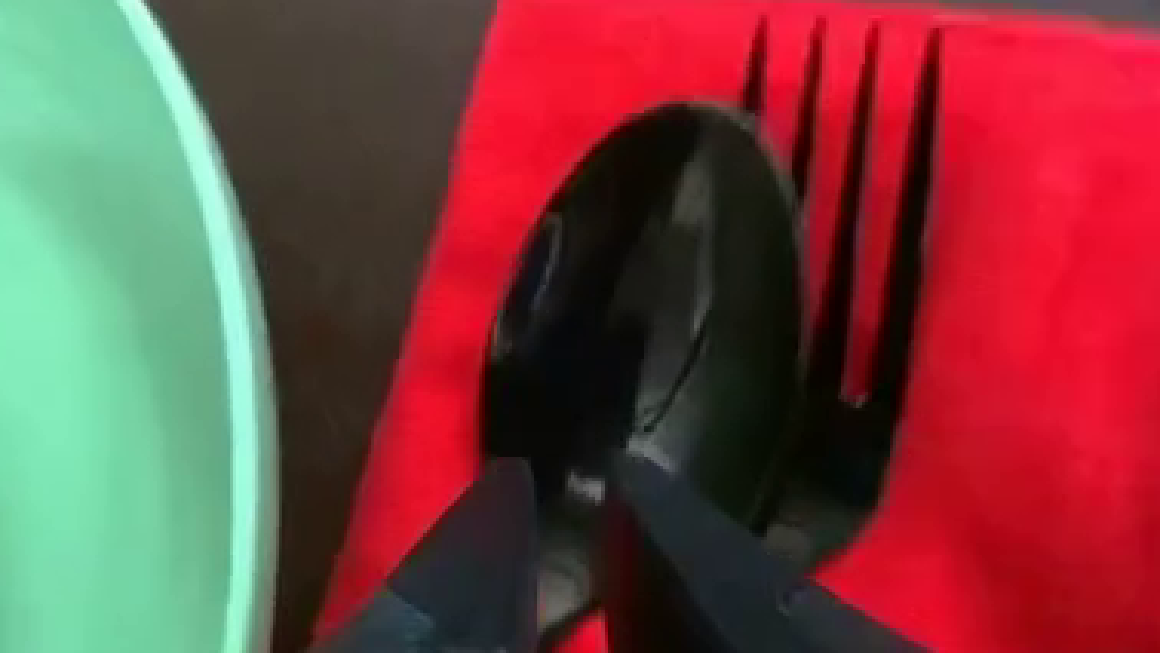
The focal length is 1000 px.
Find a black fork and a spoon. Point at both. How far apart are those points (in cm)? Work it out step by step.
Black fork: at (839, 461), depth ≈ 12.1 cm
Spoon: at (642, 366), depth ≈ 12.0 cm
Difference in the image plane ≈ 2.7 cm
Depth difference = 12.1 - 12.0 = 0.1 cm
Straight-line distance = √(difference in the image plane² + depth difference²) = √(2.7² + 0.1²) = 2.7 cm
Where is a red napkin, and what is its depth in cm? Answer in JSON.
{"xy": [1118, 531], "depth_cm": 10.8}
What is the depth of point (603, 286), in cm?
12.3
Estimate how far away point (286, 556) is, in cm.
15.8
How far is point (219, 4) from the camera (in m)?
0.181
